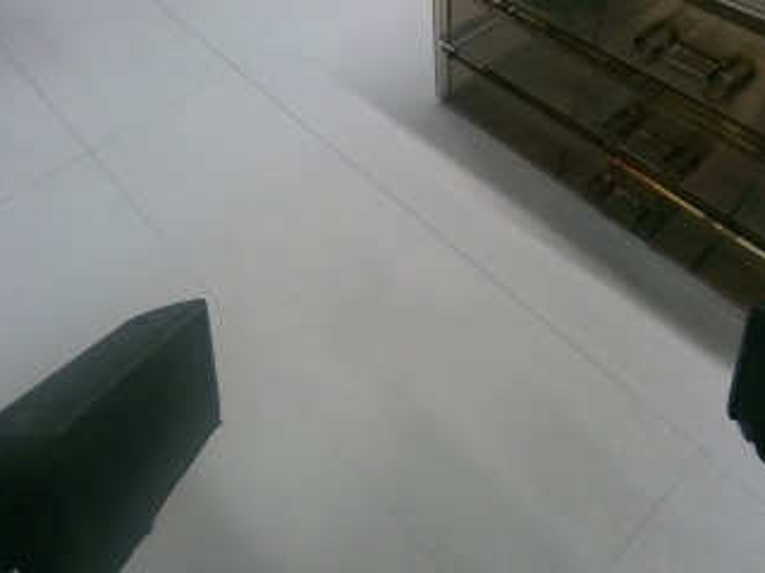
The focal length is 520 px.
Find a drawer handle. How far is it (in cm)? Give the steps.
Position in the image: (725, 75)
Edges: (634, 39), (744, 86)
Size in the image = √((744 − 634)² + (86 − 39)²) = 120 px
Actual size ≈ 3.5 cm
Distance from the camera = focal length × actual size ÷ size in the image = 520 × 3.5 ÷ 120 = 15.2 cm
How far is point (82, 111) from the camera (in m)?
0.288
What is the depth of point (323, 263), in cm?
22.9
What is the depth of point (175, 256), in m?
0.235
